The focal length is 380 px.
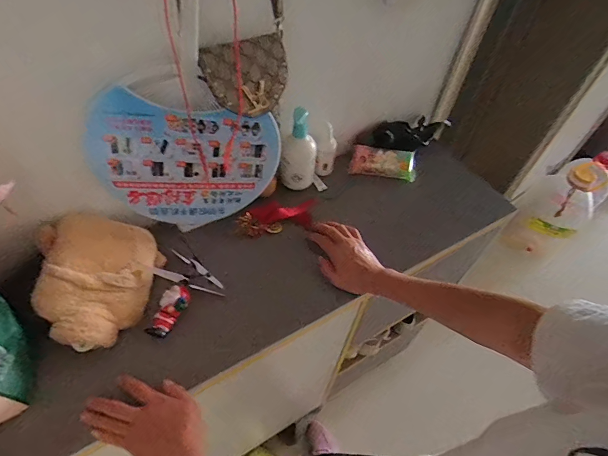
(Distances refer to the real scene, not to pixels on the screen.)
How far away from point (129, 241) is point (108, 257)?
44mm

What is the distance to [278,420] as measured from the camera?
1330 mm

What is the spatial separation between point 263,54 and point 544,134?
173.5 centimetres

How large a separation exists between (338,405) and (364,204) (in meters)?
0.795

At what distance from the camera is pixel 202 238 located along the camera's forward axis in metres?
0.741

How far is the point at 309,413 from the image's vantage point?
1.340 m

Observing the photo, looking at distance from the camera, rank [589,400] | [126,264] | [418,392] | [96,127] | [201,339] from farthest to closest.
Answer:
1. [418,392]
2. [201,339]
3. [126,264]
4. [96,127]
5. [589,400]

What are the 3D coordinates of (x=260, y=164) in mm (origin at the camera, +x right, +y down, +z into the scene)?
(-71, -103, 616)

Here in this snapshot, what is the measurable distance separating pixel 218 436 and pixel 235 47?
4.102 ft

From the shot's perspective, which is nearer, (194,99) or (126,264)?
(194,99)

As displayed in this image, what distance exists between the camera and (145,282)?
0.586m

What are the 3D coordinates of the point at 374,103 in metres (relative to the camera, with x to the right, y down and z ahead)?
(0.253, -0.446, 1.347)

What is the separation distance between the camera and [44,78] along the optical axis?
499 mm

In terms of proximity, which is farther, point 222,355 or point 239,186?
point 222,355

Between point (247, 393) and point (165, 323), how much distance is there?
0.873 meters

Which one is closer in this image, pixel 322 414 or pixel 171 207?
pixel 171 207

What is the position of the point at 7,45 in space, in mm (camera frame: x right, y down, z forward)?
(-369, -227, 470)

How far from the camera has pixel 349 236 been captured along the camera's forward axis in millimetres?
661

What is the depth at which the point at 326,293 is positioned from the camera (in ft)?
2.470

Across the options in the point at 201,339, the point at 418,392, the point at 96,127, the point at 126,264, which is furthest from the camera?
the point at 418,392

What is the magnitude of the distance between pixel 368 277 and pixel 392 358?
0.728 m

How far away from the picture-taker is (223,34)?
0.468m

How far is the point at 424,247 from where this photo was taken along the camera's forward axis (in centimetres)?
92.9
